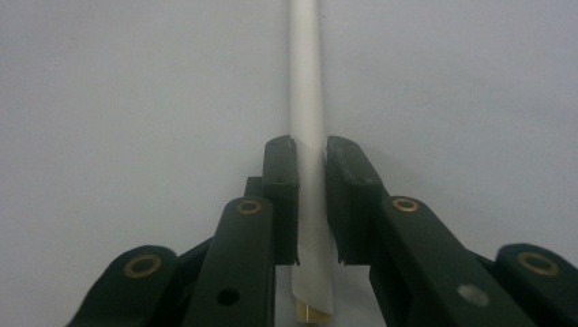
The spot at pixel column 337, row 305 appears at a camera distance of 9cm.
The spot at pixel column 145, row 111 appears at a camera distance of 12cm.
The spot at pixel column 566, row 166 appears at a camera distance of 11cm.
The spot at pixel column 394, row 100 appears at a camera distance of 12cm.
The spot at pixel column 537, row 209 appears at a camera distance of 10cm.
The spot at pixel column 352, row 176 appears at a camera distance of 8cm.
